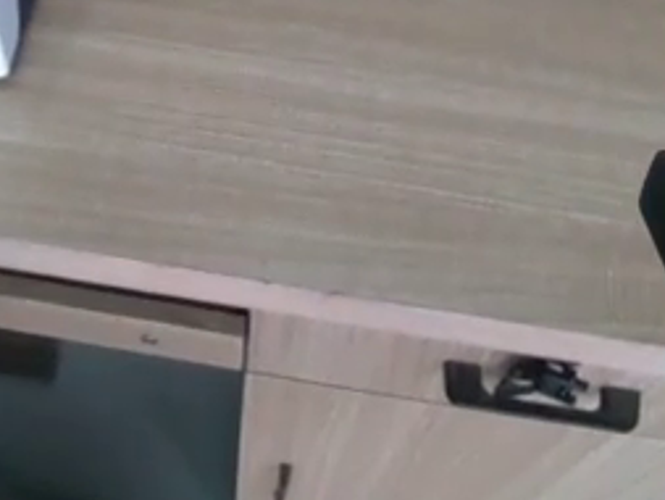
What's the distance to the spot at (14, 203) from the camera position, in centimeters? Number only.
39.5
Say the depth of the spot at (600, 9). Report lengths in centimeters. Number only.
51.4
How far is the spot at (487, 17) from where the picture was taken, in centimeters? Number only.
49.8
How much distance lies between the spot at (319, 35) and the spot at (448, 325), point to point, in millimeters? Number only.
174
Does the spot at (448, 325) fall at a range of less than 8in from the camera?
no
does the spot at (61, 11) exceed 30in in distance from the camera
no
